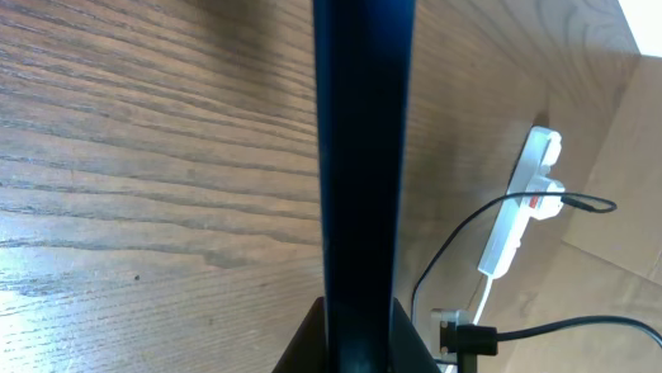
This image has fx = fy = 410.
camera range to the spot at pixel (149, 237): 21 cm
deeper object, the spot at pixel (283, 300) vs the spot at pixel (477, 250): The spot at pixel (477, 250)
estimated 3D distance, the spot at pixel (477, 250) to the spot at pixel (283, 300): 32 cm
